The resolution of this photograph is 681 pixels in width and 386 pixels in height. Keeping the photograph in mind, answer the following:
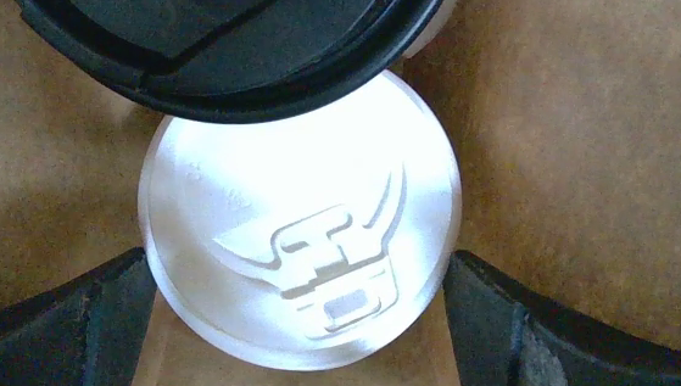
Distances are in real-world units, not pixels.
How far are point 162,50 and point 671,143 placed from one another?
3.72 inches

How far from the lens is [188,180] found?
138 mm

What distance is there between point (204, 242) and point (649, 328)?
0.335ft

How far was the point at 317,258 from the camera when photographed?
140 mm

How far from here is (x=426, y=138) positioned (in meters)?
0.139

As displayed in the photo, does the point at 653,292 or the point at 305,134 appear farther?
the point at 305,134

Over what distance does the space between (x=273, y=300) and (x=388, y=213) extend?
38mm

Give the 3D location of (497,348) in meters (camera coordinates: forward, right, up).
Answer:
(0.103, 0.031, -0.030)

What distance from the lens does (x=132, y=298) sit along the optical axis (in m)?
0.126

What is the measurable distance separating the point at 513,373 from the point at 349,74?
0.211ft

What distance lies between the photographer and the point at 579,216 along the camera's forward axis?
109 mm

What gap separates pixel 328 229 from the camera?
141 mm

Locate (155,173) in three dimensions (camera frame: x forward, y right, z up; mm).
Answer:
(136, -48, 5)

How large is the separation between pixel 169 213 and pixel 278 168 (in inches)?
1.21

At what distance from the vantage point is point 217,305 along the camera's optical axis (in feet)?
0.446

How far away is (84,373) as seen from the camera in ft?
0.329

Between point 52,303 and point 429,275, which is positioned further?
point 429,275

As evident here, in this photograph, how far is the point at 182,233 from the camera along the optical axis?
0.138m

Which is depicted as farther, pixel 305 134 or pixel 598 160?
pixel 305 134

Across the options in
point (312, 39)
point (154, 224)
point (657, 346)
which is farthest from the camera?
point (154, 224)

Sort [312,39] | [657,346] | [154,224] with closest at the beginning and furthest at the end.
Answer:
1. [657,346]
2. [312,39]
3. [154,224]

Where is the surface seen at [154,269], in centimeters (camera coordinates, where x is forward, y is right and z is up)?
(13.5, -4.8, -2.0)
